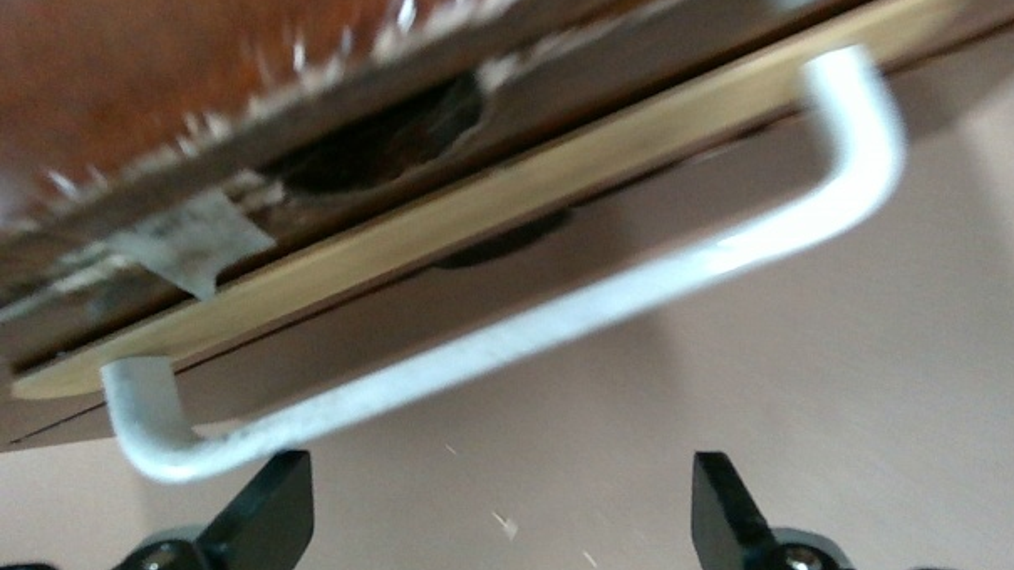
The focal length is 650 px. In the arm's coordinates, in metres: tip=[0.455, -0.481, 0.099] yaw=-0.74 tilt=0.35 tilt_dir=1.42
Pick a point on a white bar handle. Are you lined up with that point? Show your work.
White bar handle: pixel (505, 336)
Spot straight below the gripper: (571, 440)
Error right in the image ≈ 0.016 m, ignoring height (the point only appears left of the landing spot because of the viewpoint)
Error up in the image ≈ 0.035 m
Image right, in the arm's axes = (cos(yaw), sin(yaw)) = (cos(-0.74), sin(-0.74)) = (0.738, -0.674)
Image up, in the arm's axes = (-sin(yaw), cos(yaw)) = (0.674, 0.738)
Move = error right × image right + error up × image up = 0.016 × (0.738, -0.674) + 0.035 × (0.674, 0.738) = (0.035, 0.015) m
Goal = tip + move = (0.455, -0.481) + (0.035, 0.015) = (0.490, -0.466) m
Distance to move = √(0.035² + 0.015²) = 0.038 m
Lined up (within 0.02 m)? 0.038 ≥ 0.02, so no
